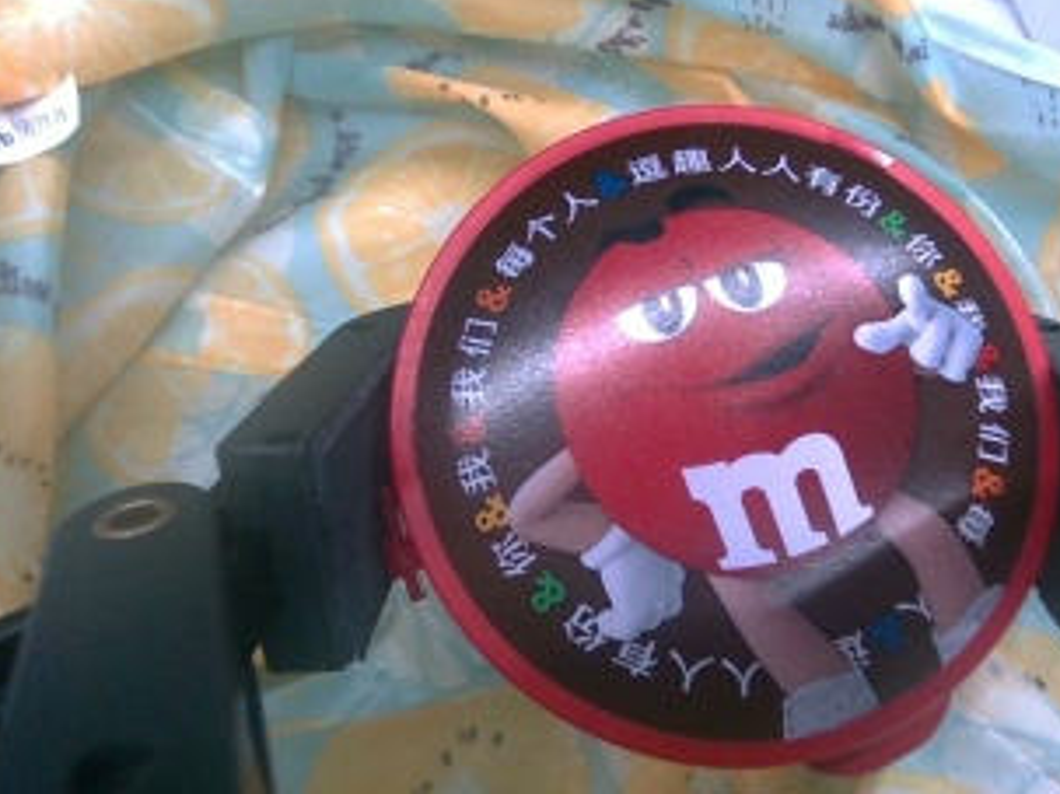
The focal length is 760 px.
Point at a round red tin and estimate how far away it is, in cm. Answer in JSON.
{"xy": [725, 428], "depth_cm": 7.8}
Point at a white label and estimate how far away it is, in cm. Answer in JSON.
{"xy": [5, 120], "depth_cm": 11.1}
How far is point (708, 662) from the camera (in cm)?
7.3
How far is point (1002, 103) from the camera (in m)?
0.150
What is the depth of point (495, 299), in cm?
8.2
